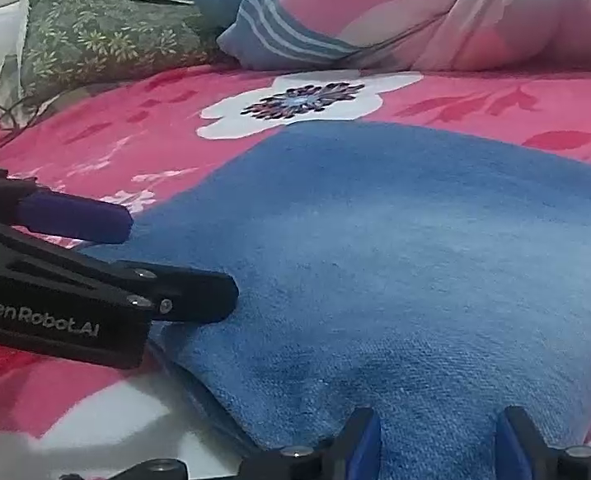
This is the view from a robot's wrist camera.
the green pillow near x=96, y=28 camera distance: 92 cm.
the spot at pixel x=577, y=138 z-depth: 43 cm.
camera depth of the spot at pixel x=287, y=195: 29 cm.
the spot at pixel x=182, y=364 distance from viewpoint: 22 cm.
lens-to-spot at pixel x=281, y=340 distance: 20 cm.
